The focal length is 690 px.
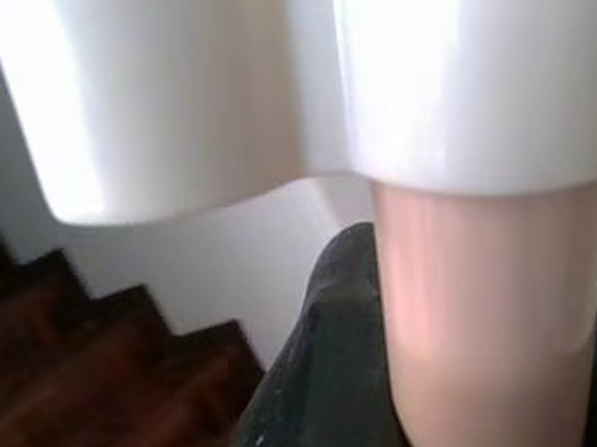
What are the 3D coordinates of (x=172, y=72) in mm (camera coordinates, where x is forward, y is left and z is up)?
(79, 13, 16)

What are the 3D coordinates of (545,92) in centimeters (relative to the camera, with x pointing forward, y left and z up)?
(6.7, -2.5, 1.3)

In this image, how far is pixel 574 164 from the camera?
0.074 metres

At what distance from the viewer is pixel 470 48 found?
2.59 inches

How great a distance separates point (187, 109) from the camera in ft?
0.272

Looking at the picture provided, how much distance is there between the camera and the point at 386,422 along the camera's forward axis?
6.1cm

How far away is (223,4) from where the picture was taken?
75mm

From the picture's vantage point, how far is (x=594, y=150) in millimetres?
75

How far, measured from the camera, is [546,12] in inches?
2.47

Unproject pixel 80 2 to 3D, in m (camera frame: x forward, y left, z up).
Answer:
(0.074, 0.021, 0.022)

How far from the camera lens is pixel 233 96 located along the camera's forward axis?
3.23 inches

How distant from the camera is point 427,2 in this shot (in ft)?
0.214
